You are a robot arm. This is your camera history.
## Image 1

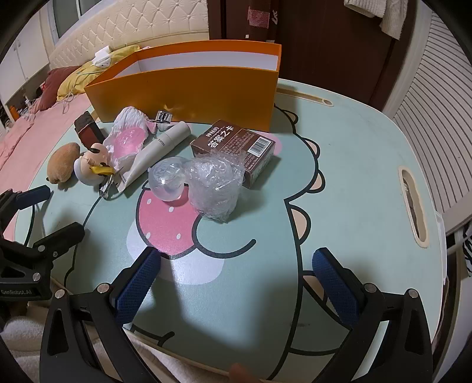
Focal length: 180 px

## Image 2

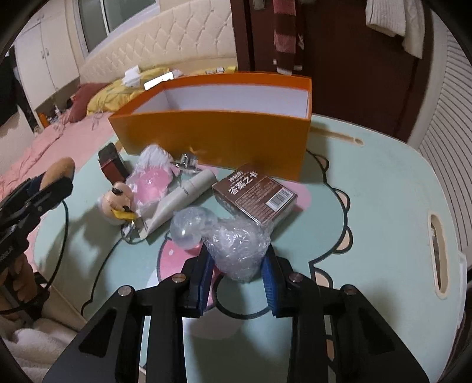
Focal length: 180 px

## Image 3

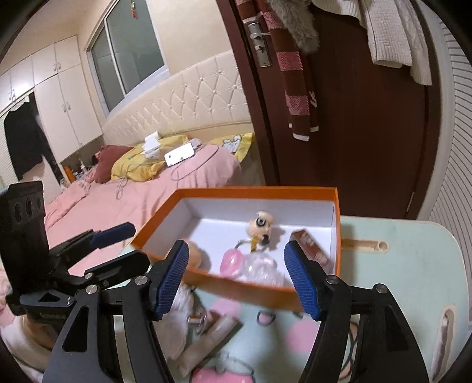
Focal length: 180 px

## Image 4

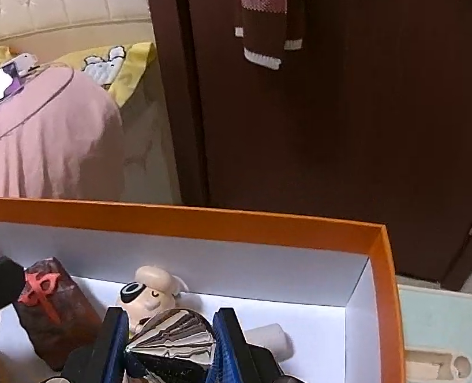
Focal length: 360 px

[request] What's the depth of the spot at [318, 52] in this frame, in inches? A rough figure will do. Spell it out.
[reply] twenty-three inches
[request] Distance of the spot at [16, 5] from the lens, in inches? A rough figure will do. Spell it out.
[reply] twenty-five inches
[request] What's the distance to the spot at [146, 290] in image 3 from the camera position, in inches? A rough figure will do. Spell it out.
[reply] three inches
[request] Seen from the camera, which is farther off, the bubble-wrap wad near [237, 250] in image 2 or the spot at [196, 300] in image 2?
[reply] the bubble-wrap wad near [237, 250] in image 2
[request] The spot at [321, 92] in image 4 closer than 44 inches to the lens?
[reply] yes
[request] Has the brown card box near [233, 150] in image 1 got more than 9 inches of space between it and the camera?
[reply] no
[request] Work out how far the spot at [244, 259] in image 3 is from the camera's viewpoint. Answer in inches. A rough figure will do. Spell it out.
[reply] eight inches
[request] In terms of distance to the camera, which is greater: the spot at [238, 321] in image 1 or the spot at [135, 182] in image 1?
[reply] the spot at [135, 182] in image 1
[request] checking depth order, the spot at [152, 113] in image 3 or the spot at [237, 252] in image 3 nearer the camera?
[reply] the spot at [237, 252] in image 3
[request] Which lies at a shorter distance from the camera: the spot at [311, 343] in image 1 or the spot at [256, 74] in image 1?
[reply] the spot at [311, 343] in image 1
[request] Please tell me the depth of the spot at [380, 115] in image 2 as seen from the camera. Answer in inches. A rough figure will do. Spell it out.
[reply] nineteen inches
